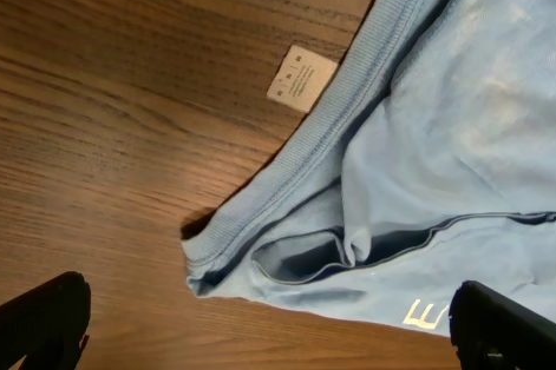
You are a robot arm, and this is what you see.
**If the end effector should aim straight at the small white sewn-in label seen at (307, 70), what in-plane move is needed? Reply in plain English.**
Needs 16 mm to the right and 33 mm up to point at the small white sewn-in label seen at (307, 70).

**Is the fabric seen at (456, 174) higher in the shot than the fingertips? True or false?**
True.

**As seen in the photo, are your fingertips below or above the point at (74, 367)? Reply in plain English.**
In the photo, the fingertips are above the point at (74, 367).

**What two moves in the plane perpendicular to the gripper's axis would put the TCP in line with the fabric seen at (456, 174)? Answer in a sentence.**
The sideways and vertical offset from the gripper's axis to the fabric seen at (456, 174) is 96 mm to the right and 23 mm down.

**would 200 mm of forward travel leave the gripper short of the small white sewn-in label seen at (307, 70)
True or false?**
false

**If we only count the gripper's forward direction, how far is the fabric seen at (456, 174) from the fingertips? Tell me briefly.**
Estimated 104 mm.

